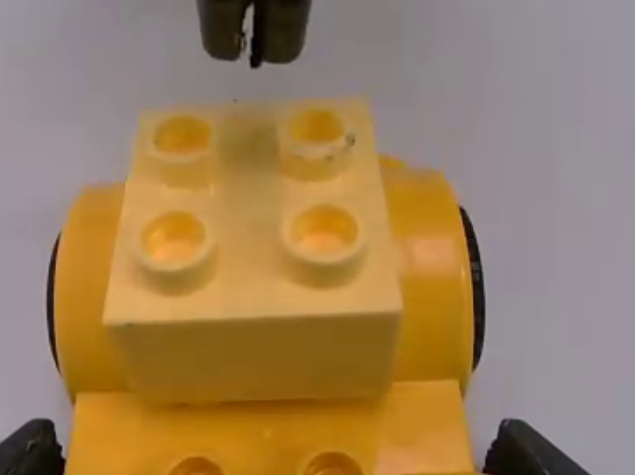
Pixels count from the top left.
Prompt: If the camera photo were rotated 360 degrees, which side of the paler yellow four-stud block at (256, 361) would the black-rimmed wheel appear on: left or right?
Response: right

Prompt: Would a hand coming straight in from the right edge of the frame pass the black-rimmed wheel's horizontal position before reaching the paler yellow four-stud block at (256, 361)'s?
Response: yes

